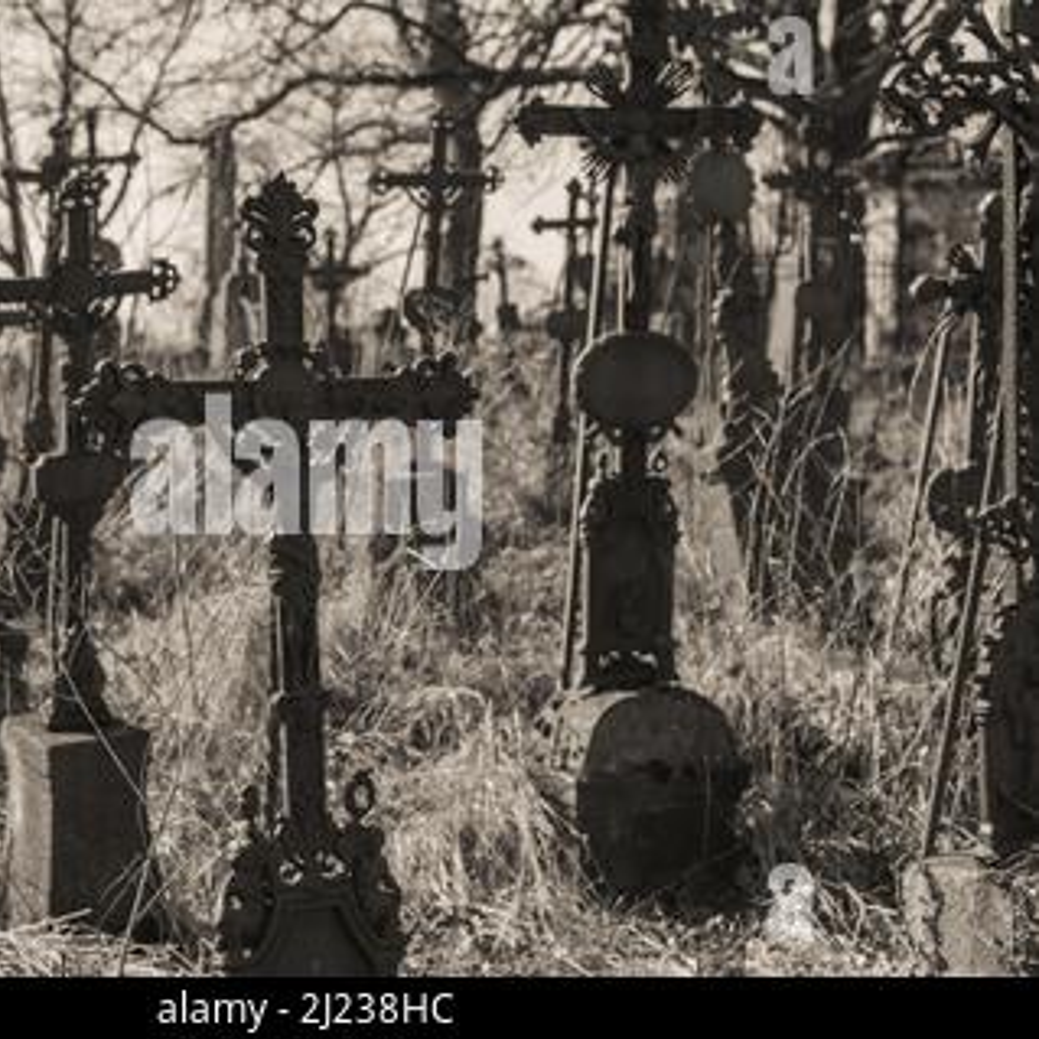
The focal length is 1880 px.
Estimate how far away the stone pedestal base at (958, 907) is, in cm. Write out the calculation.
Edges: (960, 853), (960, 976)
Physical size: about 28.9 cm
Size in pixels = 976 - 853 = 123 px
Depth = focal length * physical size / size in pixels = 1880 * 28.9 / 123 = 441.7 cm
